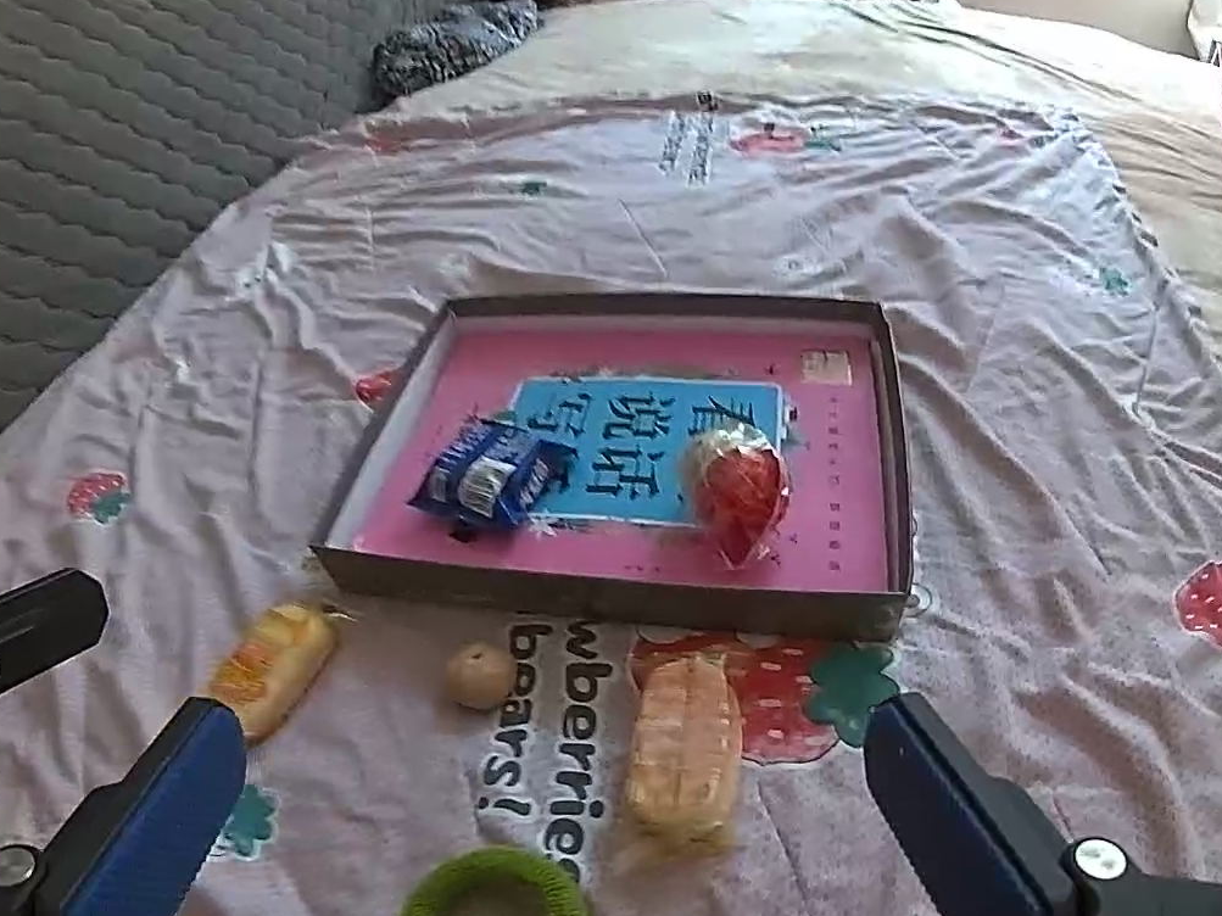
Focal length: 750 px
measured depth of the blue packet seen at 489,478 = 15.7 inches
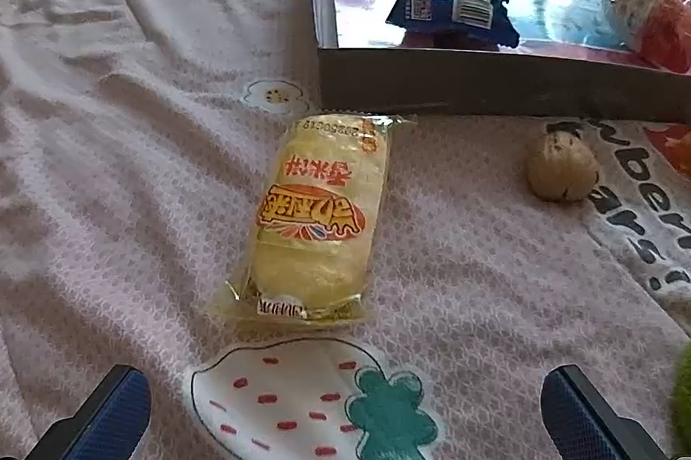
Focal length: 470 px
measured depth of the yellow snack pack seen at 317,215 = 5.8 inches
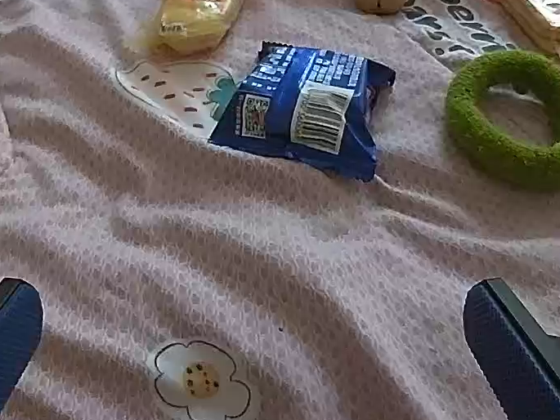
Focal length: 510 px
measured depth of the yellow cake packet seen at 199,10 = 10.0 inches
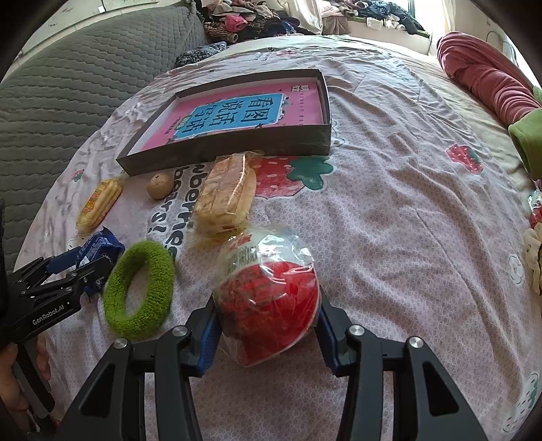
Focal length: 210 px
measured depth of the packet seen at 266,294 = 3.1 inches
